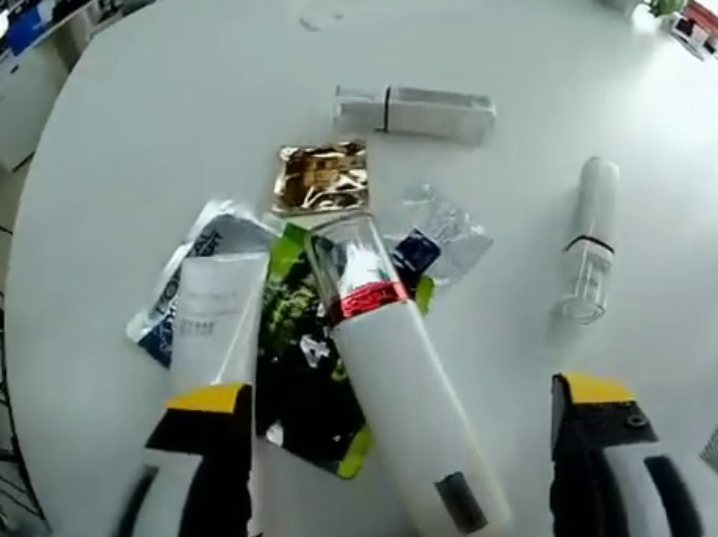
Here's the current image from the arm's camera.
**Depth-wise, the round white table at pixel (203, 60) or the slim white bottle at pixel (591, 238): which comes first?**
Comparing how far the round white table at pixel (203, 60) and the slim white bottle at pixel (591, 238) are from the camera, the nearer is the slim white bottle.

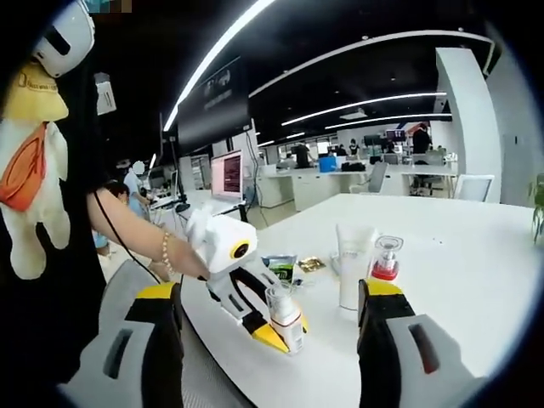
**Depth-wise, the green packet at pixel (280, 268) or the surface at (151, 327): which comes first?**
Comparing how far the green packet at pixel (280, 268) and the surface at (151, 327) are from the camera, the nearer is the surface at (151, 327).

